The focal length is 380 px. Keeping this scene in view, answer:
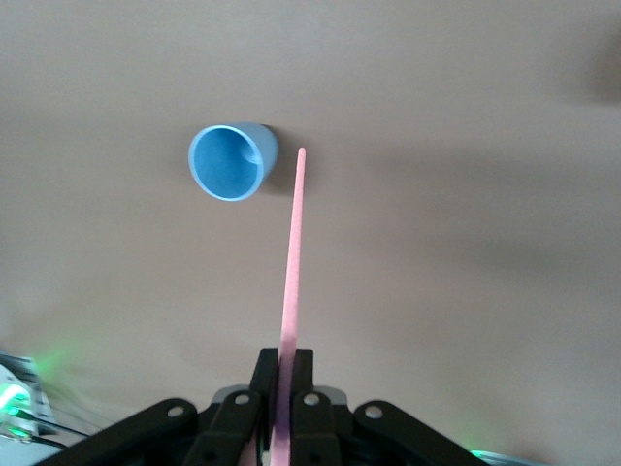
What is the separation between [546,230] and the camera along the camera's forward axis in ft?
1.500

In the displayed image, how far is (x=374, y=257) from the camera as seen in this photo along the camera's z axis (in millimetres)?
515

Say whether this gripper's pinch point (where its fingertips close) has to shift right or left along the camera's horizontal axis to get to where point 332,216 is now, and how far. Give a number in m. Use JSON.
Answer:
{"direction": "right", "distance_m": 0.037}

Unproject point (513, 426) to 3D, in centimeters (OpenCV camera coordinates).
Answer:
(32.0, 30.6, 59.3)

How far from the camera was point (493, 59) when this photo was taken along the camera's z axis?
0.395 metres

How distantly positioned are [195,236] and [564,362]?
1.838 feet

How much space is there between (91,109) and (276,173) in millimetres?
266

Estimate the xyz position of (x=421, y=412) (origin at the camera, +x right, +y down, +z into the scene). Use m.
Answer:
(0.179, 0.293, 0.615)

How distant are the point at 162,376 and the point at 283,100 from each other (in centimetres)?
54.8

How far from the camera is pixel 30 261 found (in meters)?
0.638

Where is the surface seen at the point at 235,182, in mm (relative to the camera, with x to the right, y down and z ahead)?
(-91, -62, 441)

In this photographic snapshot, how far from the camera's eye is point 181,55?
45.2cm

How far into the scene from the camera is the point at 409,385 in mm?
596

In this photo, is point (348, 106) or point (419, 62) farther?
point (348, 106)

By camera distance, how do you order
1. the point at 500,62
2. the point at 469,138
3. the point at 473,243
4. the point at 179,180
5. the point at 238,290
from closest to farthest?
1. the point at 500,62
2. the point at 469,138
3. the point at 473,243
4. the point at 179,180
5. the point at 238,290

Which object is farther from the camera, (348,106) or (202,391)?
(202,391)

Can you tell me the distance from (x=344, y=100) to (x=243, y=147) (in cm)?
14.1

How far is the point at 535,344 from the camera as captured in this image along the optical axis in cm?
52.5

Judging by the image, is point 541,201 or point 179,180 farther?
point 179,180

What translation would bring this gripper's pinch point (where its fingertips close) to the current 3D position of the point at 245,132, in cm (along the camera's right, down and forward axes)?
(-5.8, -16.3, 21.7)

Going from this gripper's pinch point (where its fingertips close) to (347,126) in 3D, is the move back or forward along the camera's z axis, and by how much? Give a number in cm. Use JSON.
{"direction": "forward", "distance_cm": 28.7}

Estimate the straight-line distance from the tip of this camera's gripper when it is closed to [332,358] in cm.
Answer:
46.2

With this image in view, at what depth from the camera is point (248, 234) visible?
0.536 m

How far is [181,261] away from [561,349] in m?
0.565

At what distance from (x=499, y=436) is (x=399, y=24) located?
24.70 inches

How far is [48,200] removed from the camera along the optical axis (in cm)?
57.8

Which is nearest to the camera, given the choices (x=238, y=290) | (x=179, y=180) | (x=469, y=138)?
(x=469, y=138)
